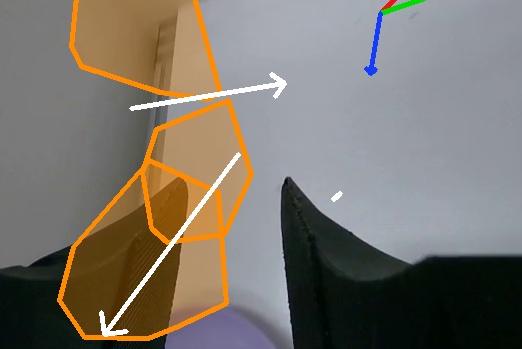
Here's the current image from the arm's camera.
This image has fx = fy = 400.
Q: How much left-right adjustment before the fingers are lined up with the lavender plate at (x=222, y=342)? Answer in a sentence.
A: To line the gripper up with the lavender plate at (x=222, y=342), it needs to move 1.5 centimetres left.
